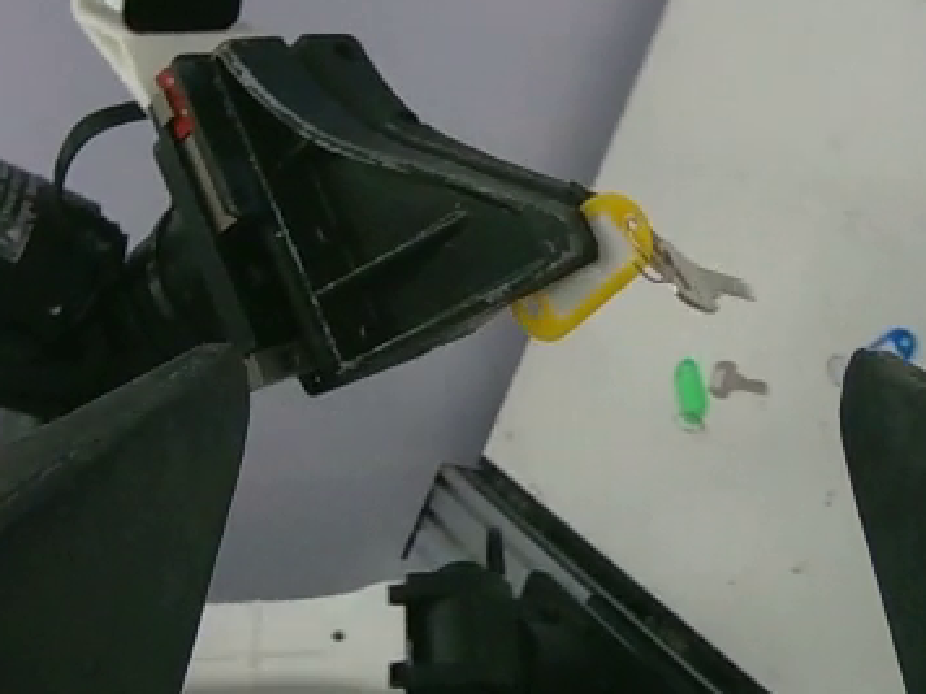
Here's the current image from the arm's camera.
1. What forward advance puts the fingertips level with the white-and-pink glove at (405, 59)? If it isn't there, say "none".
none
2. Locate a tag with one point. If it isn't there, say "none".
(583, 282)
